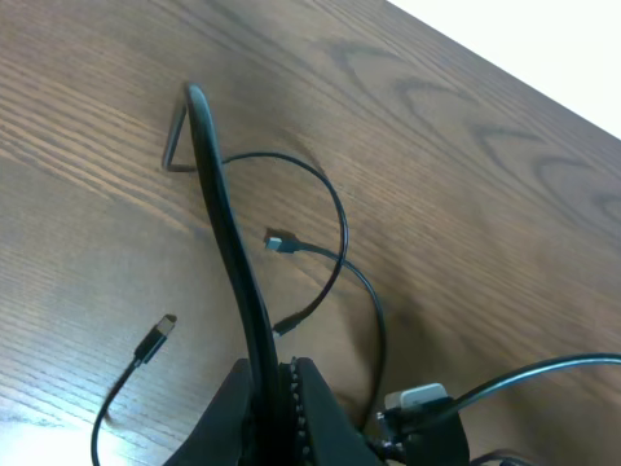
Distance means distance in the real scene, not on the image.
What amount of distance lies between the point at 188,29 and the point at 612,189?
0.570 metres

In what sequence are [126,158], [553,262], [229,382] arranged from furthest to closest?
[553,262], [126,158], [229,382]

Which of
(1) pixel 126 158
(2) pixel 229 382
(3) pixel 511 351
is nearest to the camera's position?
(2) pixel 229 382

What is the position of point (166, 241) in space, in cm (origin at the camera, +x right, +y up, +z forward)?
(-13.0, -0.8, 36.8)

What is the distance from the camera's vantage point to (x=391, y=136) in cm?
47.5

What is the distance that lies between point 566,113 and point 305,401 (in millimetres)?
640

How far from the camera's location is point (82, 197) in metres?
0.349

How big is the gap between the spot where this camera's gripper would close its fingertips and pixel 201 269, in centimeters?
29.5

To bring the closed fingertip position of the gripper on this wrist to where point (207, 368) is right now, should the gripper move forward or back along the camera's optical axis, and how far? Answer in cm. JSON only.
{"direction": "forward", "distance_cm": 26.9}

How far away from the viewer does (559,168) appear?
1.838 feet

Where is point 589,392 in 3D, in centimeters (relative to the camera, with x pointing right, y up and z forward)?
(32.3, -18.7, 51.5)

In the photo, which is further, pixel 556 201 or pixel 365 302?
pixel 556 201

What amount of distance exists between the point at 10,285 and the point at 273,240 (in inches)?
8.88

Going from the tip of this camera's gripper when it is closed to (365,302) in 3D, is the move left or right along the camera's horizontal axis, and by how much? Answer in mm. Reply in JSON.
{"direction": "right", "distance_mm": 63}

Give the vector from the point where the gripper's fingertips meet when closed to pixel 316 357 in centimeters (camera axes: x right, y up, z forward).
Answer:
(1.4, -8.5, 30.7)

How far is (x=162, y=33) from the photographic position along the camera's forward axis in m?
0.400

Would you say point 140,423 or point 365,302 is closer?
point 140,423

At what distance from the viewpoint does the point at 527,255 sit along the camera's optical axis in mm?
517

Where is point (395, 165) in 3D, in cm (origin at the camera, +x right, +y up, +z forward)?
(9.1, 7.5, 47.1)

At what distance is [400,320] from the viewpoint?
44.1 centimetres

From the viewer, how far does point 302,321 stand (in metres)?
0.402

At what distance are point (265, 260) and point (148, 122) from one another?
17.0 cm

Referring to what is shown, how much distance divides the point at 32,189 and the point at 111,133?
3.24 inches

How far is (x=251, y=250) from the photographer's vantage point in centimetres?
39.6

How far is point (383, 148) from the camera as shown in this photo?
46.9 centimetres

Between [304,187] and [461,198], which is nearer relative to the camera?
[304,187]

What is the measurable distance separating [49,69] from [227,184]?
0.188m
